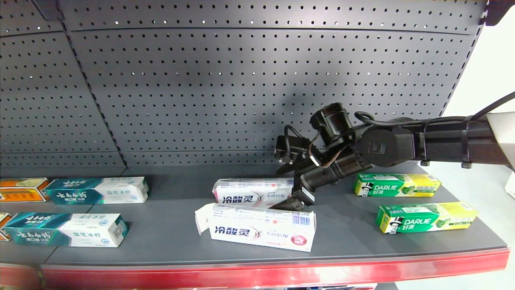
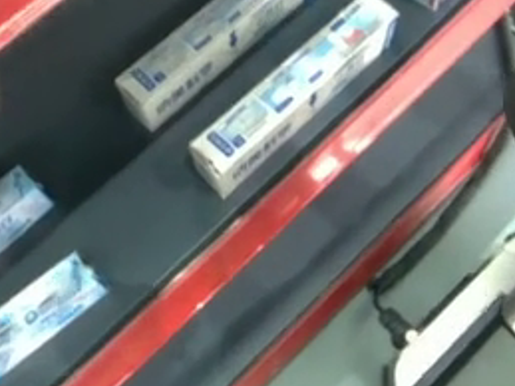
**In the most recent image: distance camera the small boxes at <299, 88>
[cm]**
56.3 cm.

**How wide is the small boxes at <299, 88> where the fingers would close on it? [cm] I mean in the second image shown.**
Maybe 5.2 cm.

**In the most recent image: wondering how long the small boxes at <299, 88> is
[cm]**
Around 23.4 cm long.

